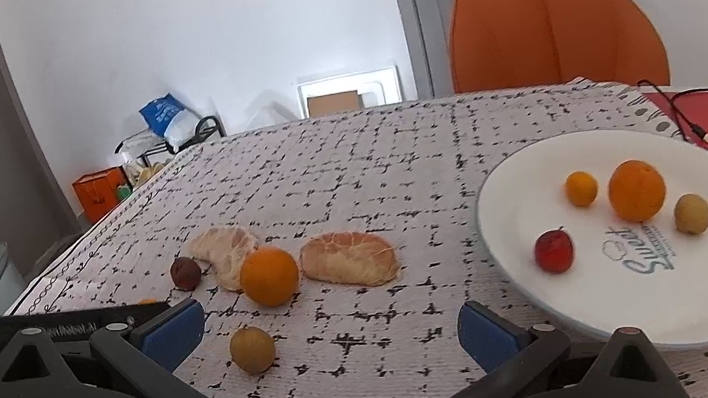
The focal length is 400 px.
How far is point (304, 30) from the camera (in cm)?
165.4
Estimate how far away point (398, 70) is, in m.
1.649
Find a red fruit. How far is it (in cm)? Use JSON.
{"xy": [553, 249], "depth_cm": 19.2}
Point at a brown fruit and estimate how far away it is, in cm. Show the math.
Position in the image: (253, 348)
Edge pixels: (234, 334), (271, 365)
Size in pixels = sqrt((271 - 234)**2 + (365 - 334)**2) = 48 px
Actual size ~ 2.6 cm
Distance = focal length * actual size / size in pixels = 400 * 2.6 / 48 = 21.7 cm
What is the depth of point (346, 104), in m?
1.755
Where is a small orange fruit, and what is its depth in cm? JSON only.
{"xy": [636, 186], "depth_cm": 19.2}
